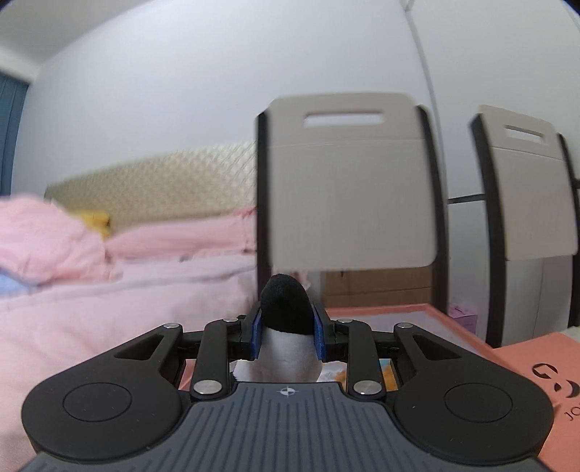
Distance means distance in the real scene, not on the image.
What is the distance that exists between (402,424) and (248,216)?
94.8cm

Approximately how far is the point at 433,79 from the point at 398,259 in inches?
51.06

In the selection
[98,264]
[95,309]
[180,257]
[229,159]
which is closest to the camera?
[95,309]

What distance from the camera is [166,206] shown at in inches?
47.66

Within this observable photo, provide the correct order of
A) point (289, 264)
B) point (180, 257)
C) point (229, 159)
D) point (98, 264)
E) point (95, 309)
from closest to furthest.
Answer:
1. point (95, 309)
2. point (289, 264)
3. point (98, 264)
4. point (180, 257)
5. point (229, 159)

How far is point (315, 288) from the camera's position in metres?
1.05

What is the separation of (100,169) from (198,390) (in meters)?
1.71

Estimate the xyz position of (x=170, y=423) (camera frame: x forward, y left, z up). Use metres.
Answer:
(0.045, 0.025, -0.038)

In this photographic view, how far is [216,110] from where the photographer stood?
1288 mm

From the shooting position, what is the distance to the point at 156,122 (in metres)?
1.32

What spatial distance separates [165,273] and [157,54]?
1712 mm

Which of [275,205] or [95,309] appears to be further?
[275,205]

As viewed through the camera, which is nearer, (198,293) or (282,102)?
(198,293)

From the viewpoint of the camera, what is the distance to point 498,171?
394mm

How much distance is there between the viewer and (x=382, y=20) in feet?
3.86

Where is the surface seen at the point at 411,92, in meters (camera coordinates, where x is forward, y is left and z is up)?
(1.192, -0.667, 0.812)

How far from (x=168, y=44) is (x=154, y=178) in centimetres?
102.3

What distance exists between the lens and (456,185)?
110.3 cm

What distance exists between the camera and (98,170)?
128.9cm

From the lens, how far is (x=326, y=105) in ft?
1.51

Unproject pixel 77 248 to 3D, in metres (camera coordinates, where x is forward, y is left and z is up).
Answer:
(0.529, 0.524, -0.014)

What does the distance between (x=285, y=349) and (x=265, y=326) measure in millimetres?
14

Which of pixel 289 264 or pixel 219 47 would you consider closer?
pixel 289 264
